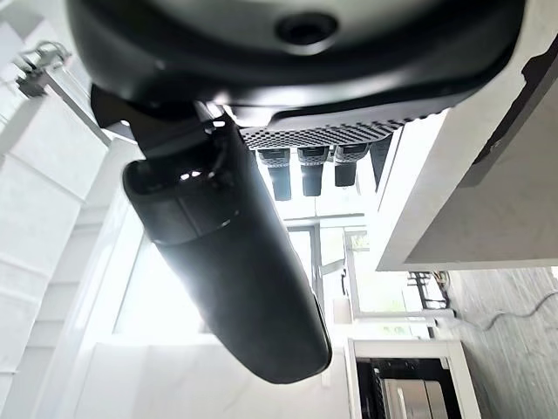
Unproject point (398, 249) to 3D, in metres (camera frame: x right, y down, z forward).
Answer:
(0.219, 0.058, 0.480)

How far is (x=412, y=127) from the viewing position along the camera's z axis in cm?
31.0

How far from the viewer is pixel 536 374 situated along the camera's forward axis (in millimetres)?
1088

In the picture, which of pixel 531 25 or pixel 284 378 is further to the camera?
pixel 531 25

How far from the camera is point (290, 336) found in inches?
3.05

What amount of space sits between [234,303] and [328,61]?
60 mm

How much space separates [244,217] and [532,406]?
5.684ft

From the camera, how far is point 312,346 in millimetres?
82

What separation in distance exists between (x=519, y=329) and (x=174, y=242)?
5.499 ft

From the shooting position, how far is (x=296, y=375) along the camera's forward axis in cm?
8.5

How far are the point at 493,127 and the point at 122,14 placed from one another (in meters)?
0.30

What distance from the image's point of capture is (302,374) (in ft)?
0.28

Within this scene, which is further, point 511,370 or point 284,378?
point 511,370

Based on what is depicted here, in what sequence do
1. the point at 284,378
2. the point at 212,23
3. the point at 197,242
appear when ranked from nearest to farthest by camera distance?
the point at 212,23
the point at 197,242
the point at 284,378

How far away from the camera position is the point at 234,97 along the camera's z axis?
0.172 feet

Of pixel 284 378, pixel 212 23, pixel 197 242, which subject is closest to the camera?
pixel 212 23

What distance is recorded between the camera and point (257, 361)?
80mm

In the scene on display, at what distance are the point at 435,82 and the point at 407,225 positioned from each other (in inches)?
15.40

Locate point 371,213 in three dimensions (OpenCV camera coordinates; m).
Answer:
(0.201, -0.009, 0.563)

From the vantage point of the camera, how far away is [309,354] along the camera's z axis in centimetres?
8.2

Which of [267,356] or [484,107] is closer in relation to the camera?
[267,356]

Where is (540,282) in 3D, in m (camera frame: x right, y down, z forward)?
(1.074, 0.267, 1.066)

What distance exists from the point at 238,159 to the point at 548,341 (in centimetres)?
153.9
